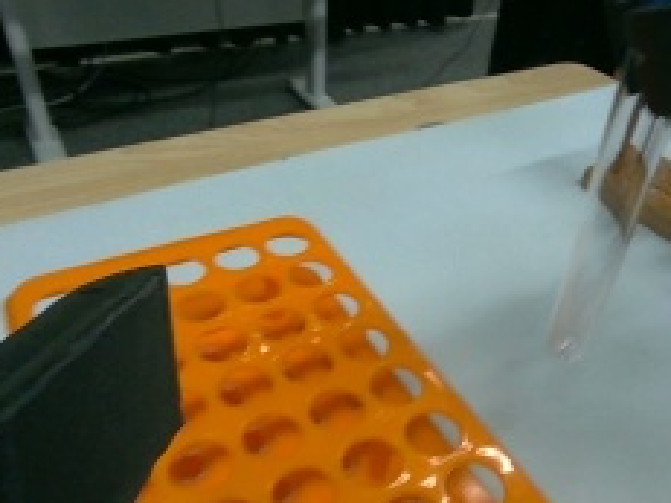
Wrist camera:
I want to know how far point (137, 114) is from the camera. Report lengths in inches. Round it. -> Looks like 73 inches.
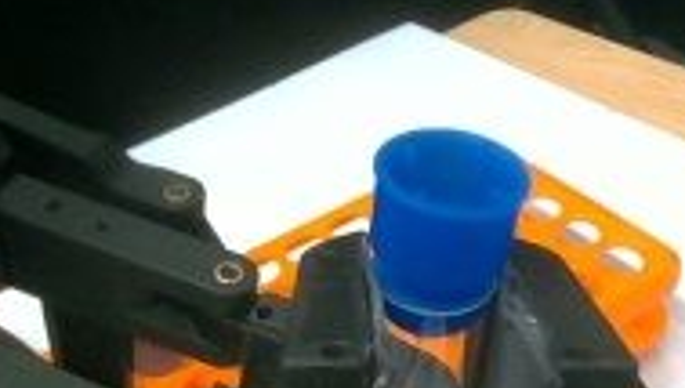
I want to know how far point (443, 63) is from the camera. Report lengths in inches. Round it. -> Looks like 22 inches.
